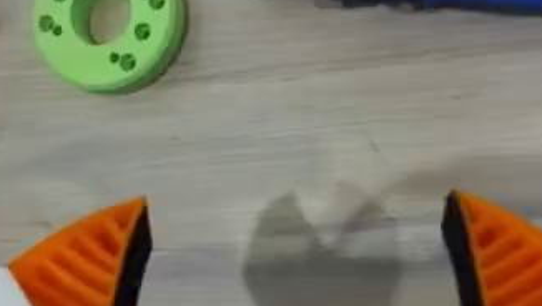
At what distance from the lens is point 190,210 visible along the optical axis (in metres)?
0.356

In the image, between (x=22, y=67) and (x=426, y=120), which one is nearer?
(x=426, y=120)

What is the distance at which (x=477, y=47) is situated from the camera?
33.2cm

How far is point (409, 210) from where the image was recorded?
331 millimetres

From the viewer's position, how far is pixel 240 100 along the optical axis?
0.356 meters

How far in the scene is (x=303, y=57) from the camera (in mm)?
350

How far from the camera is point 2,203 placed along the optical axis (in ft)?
1.248

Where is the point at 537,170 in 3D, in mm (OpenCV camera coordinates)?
(142, 9, 320)

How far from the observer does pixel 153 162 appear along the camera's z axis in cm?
36.3

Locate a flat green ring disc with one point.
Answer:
[110,15]

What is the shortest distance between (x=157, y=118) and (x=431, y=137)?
15.9 cm

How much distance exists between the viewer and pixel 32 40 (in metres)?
0.385

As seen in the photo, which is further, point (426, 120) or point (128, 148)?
point (128, 148)

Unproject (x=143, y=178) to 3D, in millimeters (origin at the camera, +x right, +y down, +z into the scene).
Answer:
(-76, 16, 363)

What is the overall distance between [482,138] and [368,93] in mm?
67

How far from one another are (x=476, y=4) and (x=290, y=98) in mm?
114

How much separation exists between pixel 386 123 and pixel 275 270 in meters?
0.103

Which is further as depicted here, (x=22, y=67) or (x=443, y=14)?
(x=22, y=67)
